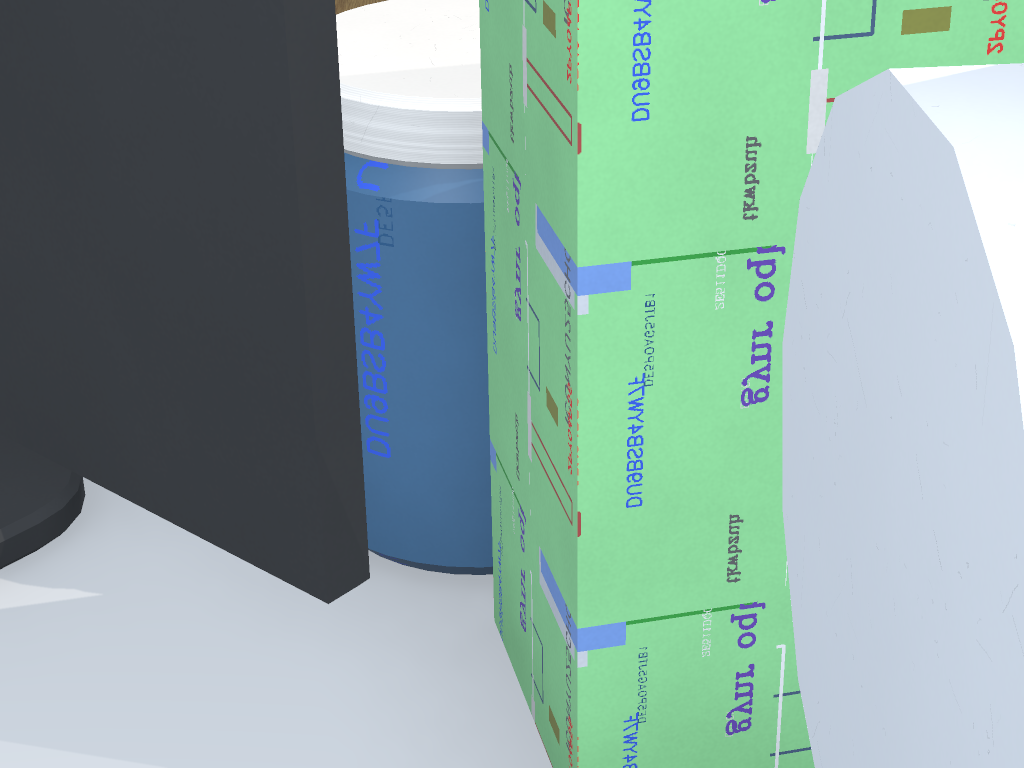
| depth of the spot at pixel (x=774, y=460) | 32.1 cm |
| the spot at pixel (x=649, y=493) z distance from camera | 31.8 cm |
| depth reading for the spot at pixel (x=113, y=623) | 41.1 cm |
